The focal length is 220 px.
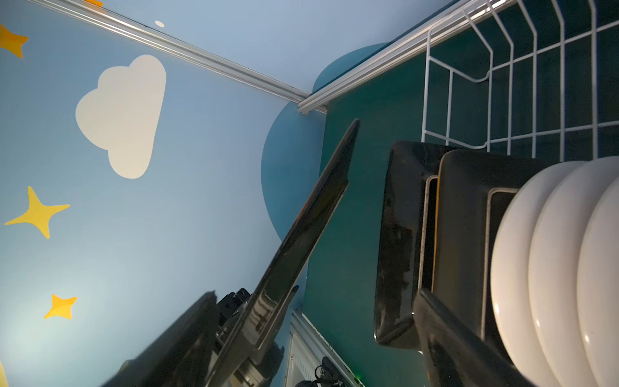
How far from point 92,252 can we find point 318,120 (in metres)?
0.77

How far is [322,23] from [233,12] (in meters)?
0.20

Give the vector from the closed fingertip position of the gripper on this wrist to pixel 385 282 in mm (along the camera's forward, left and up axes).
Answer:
(138, -80, -55)

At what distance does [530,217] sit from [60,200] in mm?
838

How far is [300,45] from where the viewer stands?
0.56 m

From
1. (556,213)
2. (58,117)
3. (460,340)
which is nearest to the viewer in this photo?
(460,340)

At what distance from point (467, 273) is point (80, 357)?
2.780 feet

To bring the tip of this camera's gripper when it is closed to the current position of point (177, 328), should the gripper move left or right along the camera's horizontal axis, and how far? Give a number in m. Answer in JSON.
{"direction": "left", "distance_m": 0.043}

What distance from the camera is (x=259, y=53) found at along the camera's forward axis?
61.4 centimetres

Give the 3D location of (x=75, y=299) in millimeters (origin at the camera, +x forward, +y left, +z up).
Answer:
(523, 570, -280)

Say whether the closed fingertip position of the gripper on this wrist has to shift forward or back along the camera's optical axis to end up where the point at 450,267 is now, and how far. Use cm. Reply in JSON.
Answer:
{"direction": "forward", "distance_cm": 9.5}

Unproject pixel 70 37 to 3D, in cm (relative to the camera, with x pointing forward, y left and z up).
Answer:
(51.3, 57.6, 30.8)

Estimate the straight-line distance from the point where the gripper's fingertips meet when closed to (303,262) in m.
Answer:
0.07

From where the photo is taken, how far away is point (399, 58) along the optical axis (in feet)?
1.49

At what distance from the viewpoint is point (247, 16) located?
0.48m

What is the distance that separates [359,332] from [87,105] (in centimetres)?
84.6

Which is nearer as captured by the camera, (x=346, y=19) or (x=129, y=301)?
(x=346, y=19)

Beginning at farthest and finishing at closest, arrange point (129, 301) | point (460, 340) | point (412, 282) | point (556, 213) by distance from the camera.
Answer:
point (129, 301) → point (412, 282) → point (556, 213) → point (460, 340)

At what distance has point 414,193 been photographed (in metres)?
0.23

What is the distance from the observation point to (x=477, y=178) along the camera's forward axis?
194 millimetres

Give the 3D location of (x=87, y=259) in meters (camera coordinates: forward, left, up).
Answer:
(0.533, 0.552, -0.192)

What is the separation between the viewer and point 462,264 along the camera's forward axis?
187mm

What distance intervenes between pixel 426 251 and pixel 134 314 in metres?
0.74

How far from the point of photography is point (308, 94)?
81.1 cm

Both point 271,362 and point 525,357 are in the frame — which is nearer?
point 525,357

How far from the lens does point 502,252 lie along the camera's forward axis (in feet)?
0.58

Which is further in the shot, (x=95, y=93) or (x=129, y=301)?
(x=129, y=301)
